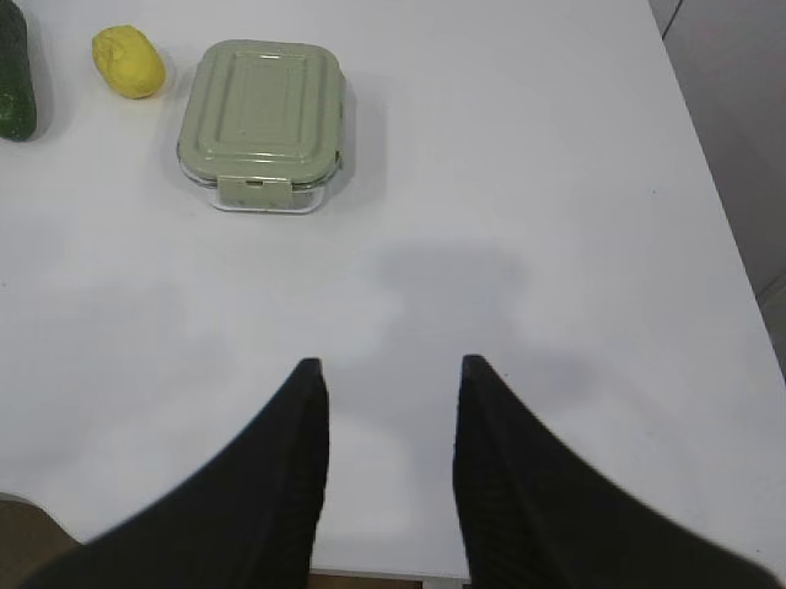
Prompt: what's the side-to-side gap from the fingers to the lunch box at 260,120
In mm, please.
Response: Something like 80mm to the left.

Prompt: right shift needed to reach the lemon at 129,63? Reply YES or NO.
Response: NO

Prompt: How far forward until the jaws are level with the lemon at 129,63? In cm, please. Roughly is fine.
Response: 39cm in the pointing direction.

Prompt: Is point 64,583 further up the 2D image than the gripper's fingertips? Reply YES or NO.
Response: NO.

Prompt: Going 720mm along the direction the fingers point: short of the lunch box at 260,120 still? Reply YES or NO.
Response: NO

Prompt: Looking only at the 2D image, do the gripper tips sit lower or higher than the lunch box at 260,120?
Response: The gripper tips are lower in the 2D image.

